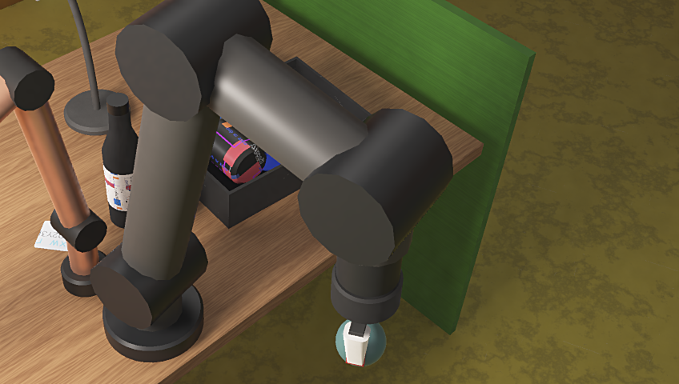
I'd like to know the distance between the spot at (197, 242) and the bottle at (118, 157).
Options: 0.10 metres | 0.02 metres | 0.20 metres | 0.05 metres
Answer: 0.20 metres
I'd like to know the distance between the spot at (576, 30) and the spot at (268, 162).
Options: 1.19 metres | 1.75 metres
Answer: 1.75 metres
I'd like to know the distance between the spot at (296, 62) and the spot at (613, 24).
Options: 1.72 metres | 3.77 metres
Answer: 1.72 metres
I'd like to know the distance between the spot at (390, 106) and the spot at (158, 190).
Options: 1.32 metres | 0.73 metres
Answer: 0.73 metres
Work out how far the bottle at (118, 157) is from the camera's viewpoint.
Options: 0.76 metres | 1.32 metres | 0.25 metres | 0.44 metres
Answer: 1.32 metres
